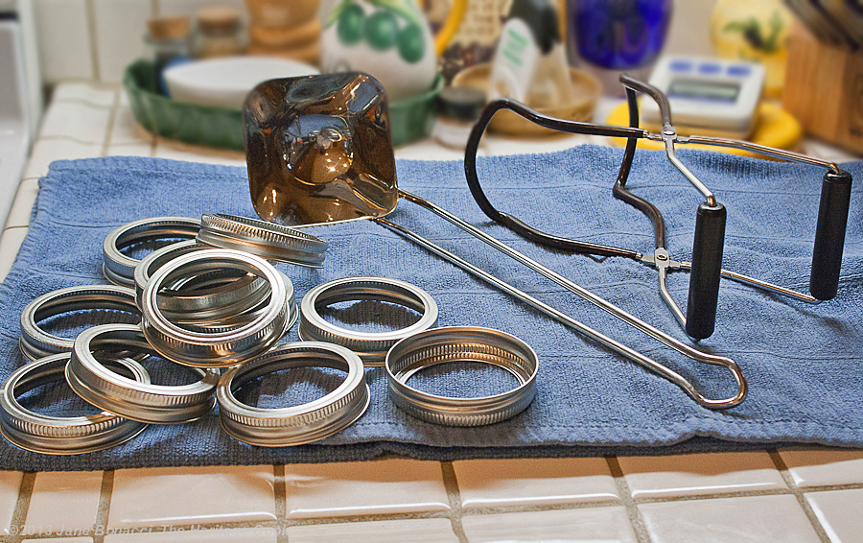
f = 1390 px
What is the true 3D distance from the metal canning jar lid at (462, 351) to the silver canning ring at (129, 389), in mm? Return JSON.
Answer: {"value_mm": 204}
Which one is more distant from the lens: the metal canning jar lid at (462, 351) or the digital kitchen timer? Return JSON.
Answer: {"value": "digital kitchen timer"}
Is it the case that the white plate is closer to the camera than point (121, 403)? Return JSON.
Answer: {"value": false}
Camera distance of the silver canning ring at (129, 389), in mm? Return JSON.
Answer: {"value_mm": 792}
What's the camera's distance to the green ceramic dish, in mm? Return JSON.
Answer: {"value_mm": 1134}
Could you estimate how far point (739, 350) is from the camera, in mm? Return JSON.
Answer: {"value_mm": 869}
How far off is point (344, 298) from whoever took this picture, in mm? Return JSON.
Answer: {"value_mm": 915}
